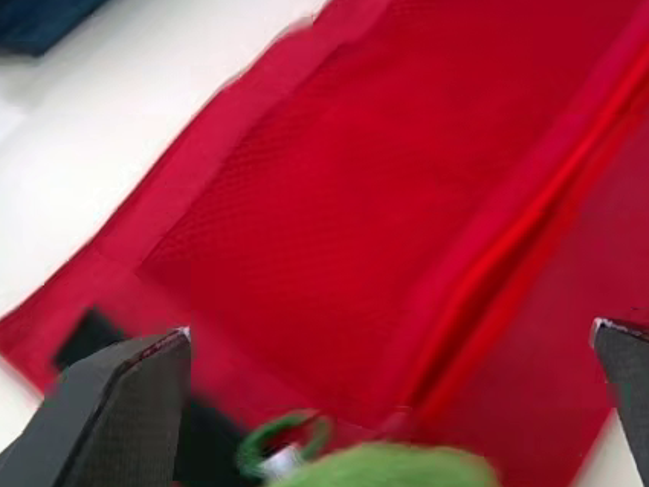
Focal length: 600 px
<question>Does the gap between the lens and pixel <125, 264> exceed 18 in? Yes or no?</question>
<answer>No.</answer>
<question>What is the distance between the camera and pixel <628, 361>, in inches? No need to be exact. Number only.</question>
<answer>4</answer>
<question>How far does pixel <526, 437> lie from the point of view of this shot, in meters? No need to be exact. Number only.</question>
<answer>0.14</answer>
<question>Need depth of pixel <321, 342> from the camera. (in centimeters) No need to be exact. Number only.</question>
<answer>17</answer>
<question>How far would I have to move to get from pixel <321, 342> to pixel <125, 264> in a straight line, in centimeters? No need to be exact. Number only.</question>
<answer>9</answer>
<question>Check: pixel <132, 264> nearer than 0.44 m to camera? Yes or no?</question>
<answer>Yes.</answer>
